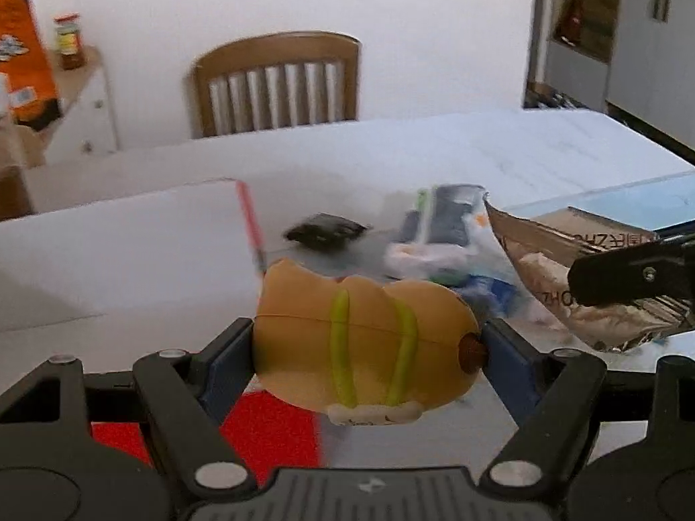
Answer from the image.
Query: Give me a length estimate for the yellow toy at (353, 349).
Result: 0.064 m
